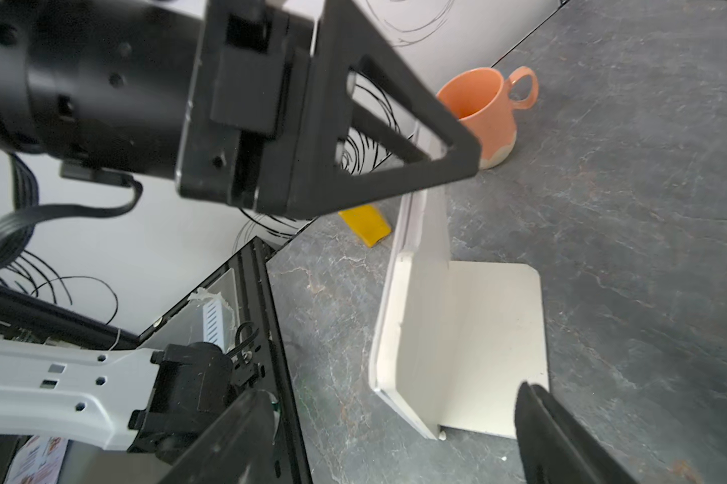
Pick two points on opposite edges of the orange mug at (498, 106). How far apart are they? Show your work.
Real size ≈ 9.6 cm
Endpoints: (476, 68), (516, 136)
Size in pixels = √((516 - 476)² + (136 - 68)²) = 79 px
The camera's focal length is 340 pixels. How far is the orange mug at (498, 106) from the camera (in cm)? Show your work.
Distance from the camera = focal length · real size / size in pixels = 340 · 9.6 / 79 = 41.3 cm
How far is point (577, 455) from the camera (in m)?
0.067
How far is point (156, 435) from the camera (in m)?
0.275
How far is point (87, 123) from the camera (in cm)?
10.3
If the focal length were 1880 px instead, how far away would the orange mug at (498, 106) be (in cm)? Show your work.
Distance from the camera = focal length · real size / size in pixels = 1880 · 9.6 / 79 = 228.5 cm
